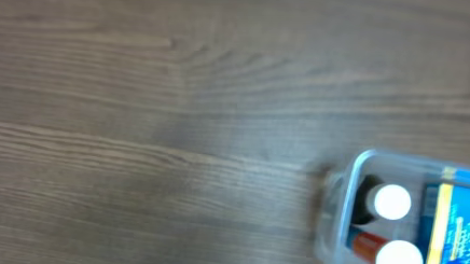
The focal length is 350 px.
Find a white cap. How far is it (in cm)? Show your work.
Position in the image: (399, 256)
Opposite edges: (375, 263), (423, 263)
Size in pixels = 423 - 375 = 48 px
Physical size ≈ 3.6 cm
Distance from the camera = focal length * physical size / size in pixels = 350 * 3.6 / 48 = 26.2 cm
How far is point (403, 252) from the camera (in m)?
0.263
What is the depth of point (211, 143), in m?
0.393
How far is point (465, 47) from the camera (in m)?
0.414
